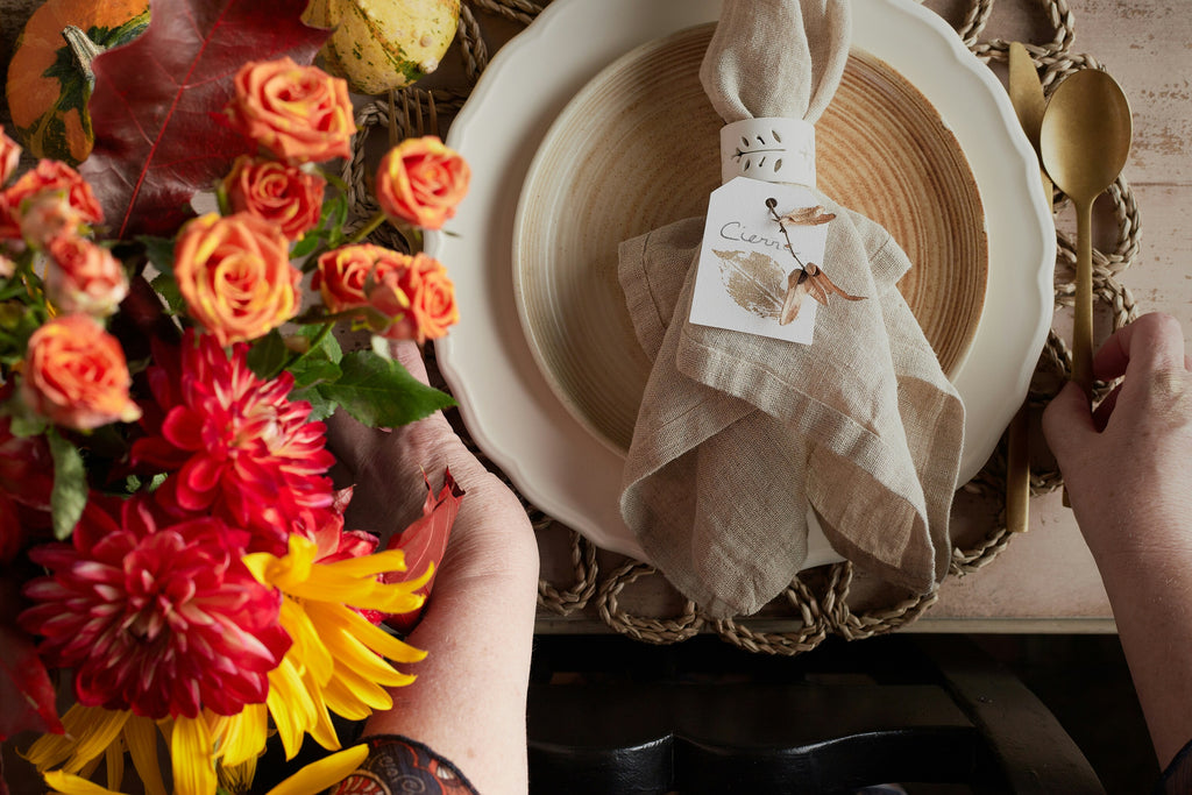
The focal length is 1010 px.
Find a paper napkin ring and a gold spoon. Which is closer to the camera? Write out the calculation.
Paper napkin ring: at (768, 150), depth: about 42.4 cm
Gold spoon: at (1085, 177), depth: about 49.1 cm
Comparison: 42.4 < 49.1
Closer to the camera: paper napkin ring
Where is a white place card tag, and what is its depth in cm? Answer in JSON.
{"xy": [759, 258], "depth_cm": 43.0}
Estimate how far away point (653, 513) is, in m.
0.470
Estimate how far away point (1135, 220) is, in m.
0.500
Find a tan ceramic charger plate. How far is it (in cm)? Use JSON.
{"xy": [674, 179], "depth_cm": 47.9}
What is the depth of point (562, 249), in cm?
47.8
